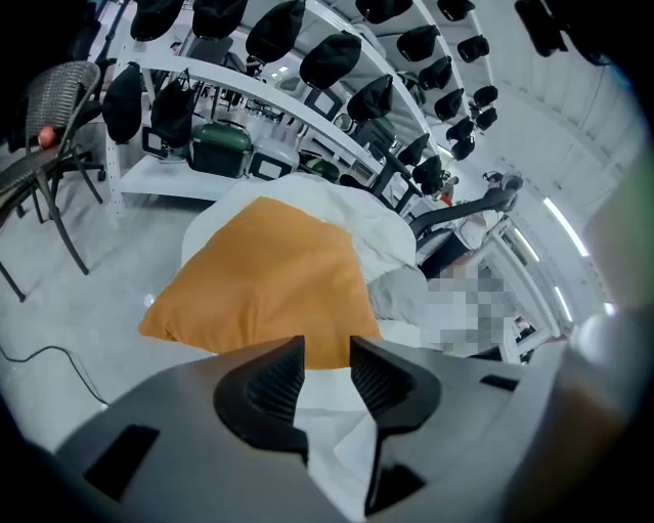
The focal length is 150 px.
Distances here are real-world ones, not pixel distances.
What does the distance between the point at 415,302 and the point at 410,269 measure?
0.149 meters

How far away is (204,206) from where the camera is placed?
2.144 feet

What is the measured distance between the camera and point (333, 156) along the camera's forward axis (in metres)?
3.237

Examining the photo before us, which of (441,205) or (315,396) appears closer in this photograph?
(315,396)

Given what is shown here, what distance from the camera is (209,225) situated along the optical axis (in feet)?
1.284

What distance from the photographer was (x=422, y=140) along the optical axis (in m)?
0.704

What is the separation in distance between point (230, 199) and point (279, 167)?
479 millimetres

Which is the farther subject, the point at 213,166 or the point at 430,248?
the point at 430,248

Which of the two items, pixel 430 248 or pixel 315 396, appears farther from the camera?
pixel 430 248

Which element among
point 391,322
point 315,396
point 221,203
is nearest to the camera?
point 315,396

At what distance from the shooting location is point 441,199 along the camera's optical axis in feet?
5.418

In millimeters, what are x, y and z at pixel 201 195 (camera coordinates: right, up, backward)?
(-568, 296, -552)

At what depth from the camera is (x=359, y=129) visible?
0.712 metres

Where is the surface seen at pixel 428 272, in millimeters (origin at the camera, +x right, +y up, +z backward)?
(1302, -146, -1784)

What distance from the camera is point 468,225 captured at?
4.356 ft

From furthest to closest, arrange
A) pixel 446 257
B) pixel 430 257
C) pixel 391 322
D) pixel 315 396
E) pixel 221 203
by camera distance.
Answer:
1. pixel 430 257
2. pixel 446 257
3. pixel 391 322
4. pixel 221 203
5. pixel 315 396

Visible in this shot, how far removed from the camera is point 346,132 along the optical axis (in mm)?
747

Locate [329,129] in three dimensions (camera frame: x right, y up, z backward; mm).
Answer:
(10, 585, -561)

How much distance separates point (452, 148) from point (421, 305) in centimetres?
139.1

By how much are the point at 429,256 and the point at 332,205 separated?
1795 mm

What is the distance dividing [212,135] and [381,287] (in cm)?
102.3

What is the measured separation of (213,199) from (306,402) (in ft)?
2.766

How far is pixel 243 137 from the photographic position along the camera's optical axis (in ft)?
1.894
